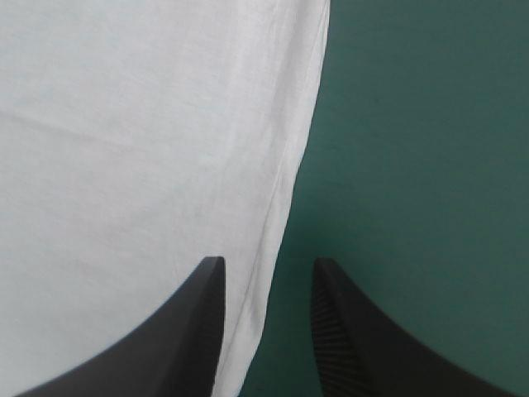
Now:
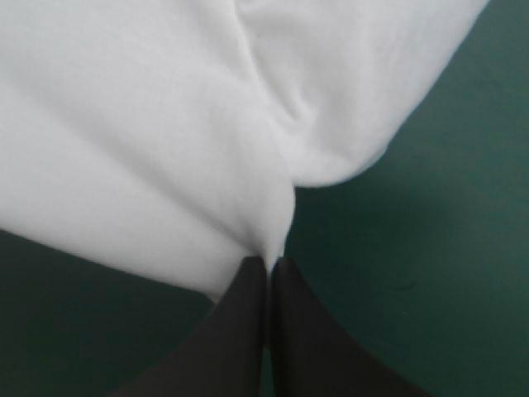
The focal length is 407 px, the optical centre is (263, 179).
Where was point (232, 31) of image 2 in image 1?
[227, 196]
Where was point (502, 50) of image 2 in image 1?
[386, 213]
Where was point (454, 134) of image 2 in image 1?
[362, 262]
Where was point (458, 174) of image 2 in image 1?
[367, 288]
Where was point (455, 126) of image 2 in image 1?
[363, 257]
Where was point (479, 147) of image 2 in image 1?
[378, 271]
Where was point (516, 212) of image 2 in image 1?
[405, 315]
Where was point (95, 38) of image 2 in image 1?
[140, 197]
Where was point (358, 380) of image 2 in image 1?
on the gripper
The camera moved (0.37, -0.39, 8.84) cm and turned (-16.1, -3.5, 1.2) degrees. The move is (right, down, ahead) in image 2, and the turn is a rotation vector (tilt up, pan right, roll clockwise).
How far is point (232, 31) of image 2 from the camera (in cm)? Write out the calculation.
In image 1: (227, 196)
Lens distortion: small
Corrected for the turn = (227, 196) rotated by (16.1, 3.5, -1.2) degrees = (251, 80)
Shift in y = 80 - 31 = 49 px
Pixels from centre = 80 - 179 = -99 px
Depth = (focal length * move down - pixels from centre * move ahead) / shift = (407 * (-0.39) - (-99) * 8.84) / 49 = (-158.73 - (-875.16)) / 49 = 716.43 / 49 = 14.6 cm
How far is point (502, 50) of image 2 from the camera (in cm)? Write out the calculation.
In image 1: (386, 213)
Lens distortion: small
Corrected for the turn = (386, 213) rotated by (16.1, 3.5, -1.2) degrees = (416, 94)
Shift in x = 416 - 502 = -86 px
Pixels from centre = 416 - 263 = 153 px
Depth = (focal length * move right - pixels from centre * move ahead) / shift = (407 * 0.37 - 153 * 8.84) / (-86) = (150.59 - 1352.52) / (-86) = -1201.93 / (-86) = 14.0 cm
